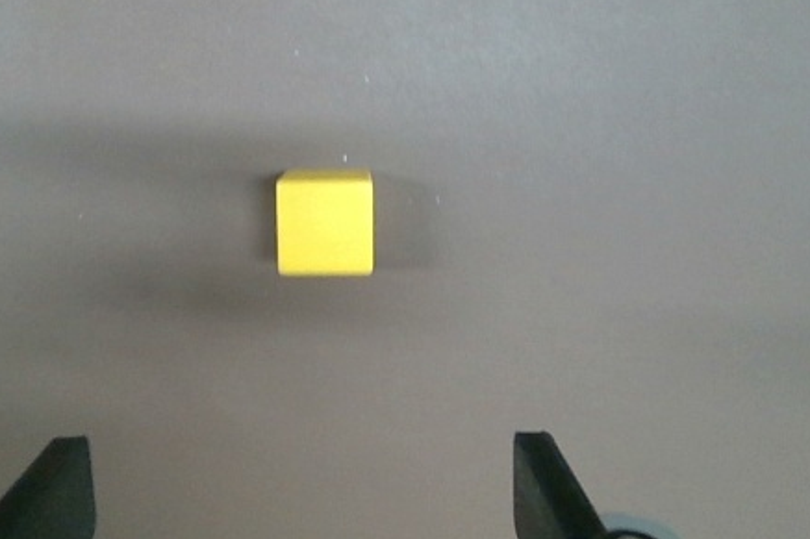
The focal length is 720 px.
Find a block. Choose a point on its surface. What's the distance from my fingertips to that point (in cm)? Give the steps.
Where the fingertips would meet: at (304, 449), depth ≈ 16.4 cm
Block: at (323, 204), depth ≈ 37.2 cm
Forward = object depth - fingertip depth = 37.2 - 16.4 = 20.8 cm
Right of the fingertips ≈ -0.4 cm
Down from the fingertips ≈ -5.1 cm
Straight-line distance = √(forward² + right² + down²) = √(20.8² + (-0.4)² + (-5.1)²) = 21.4 cm
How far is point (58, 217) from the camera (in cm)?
42.2
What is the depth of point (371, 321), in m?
0.43
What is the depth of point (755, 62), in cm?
40.5
